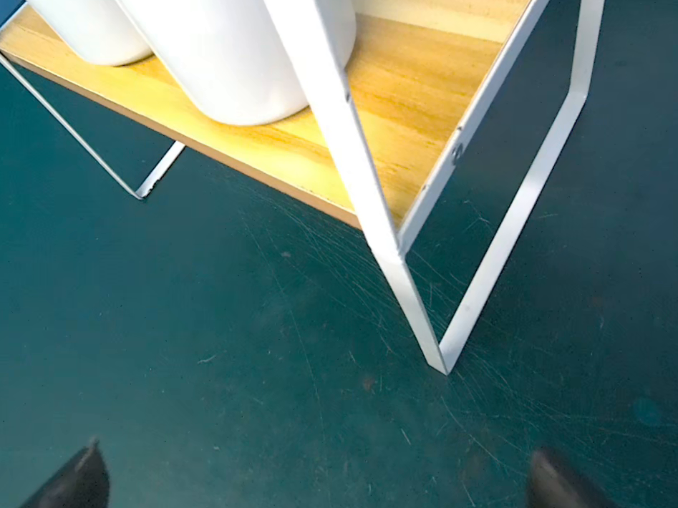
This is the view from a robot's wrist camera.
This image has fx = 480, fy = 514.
### Tell me the distance between the camera and the point at 304,129.
18.0 centimetres

### What is the depth value of the point at 66,77?
24.0 centimetres

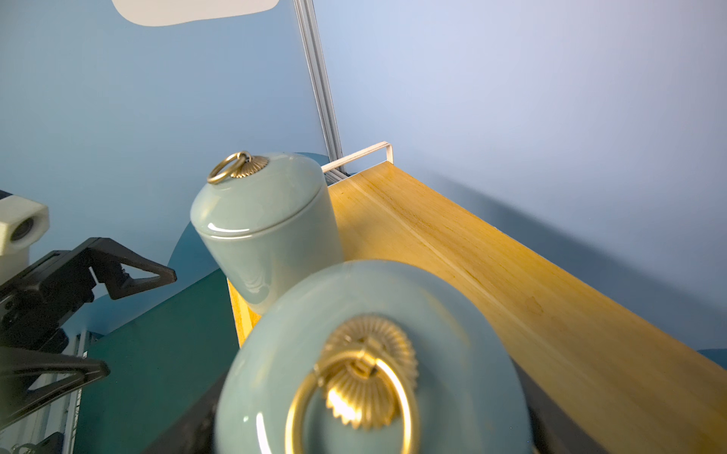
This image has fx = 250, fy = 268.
### Tell me the distance between the camera and the point at 612,53.
22.7 centimetres

### What is the depth value of the point at 236,238?
12.3 centimetres

